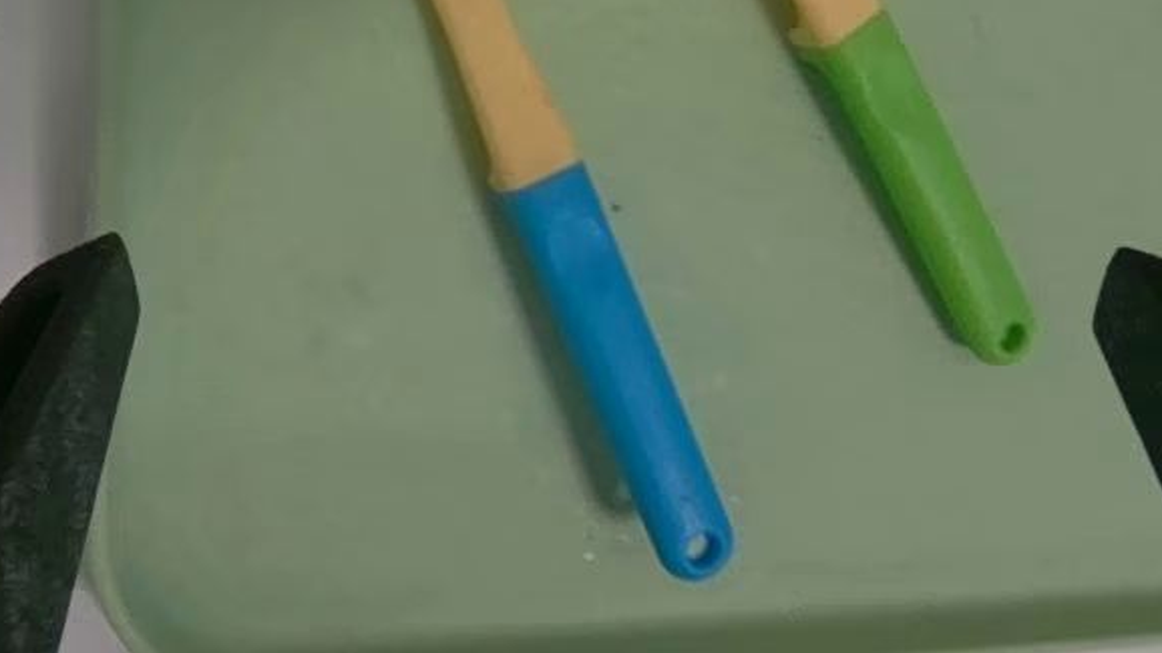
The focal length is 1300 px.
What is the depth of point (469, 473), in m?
0.231
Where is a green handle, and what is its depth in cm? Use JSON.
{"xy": [871, 73], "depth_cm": 22.6}
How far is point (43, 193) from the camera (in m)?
0.202
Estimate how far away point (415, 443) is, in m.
0.227
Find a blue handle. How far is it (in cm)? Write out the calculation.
Location: (559, 213)
Opposite edges: (541, 179), (713, 571)
Apparent size = sqrt((713 - 541)**2 + (571 - 179)**2) = 428 px
Physical size ~ 7.7 cm
Distance from the camera = focal length * physical size / apparent size = 1300 * 7.7 / 428 = 23.4 cm
